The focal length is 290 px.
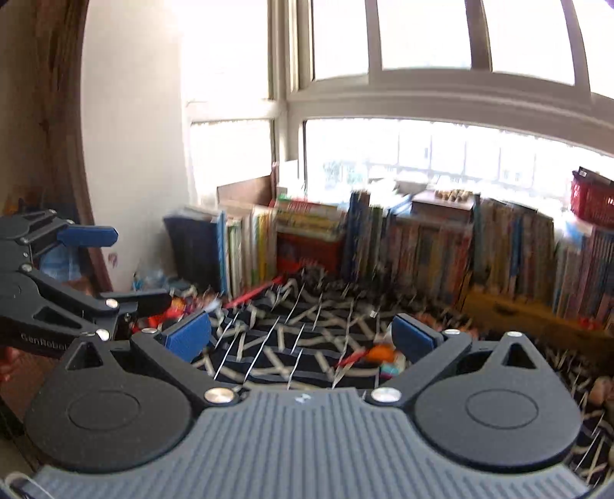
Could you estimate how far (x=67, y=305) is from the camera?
111 mm

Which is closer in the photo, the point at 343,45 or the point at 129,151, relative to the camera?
the point at 129,151

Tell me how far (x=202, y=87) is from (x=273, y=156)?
0.402 m

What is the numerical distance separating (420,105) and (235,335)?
794mm

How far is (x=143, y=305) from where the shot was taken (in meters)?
0.158

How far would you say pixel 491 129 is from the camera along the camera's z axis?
674 millimetres

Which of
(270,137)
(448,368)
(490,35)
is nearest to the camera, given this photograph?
(448,368)

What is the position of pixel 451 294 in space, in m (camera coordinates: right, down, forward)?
(0.376, 0.123, 0.658)

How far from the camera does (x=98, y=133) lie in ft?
1.778

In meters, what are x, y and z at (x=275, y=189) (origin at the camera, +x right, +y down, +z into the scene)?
(-0.107, -0.212, 1.053)

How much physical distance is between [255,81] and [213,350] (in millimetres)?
912

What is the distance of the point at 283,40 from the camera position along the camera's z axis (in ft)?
2.941

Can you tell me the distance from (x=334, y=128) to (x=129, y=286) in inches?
35.13

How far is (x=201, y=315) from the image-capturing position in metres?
0.114

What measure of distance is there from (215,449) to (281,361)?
55.5 centimetres

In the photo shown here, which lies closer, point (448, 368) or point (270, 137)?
point (448, 368)

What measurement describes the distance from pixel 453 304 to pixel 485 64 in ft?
2.109

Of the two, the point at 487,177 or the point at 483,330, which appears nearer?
the point at 483,330

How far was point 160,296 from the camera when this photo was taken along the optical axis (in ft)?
0.545

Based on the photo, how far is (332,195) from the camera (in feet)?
3.080

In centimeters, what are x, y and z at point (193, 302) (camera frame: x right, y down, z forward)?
(-26.3, 13.4, 64.0)

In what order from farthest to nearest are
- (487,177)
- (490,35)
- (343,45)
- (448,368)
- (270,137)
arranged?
(270,137) → (343,45) → (487,177) → (490,35) → (448,368)

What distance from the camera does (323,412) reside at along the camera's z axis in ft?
0.167
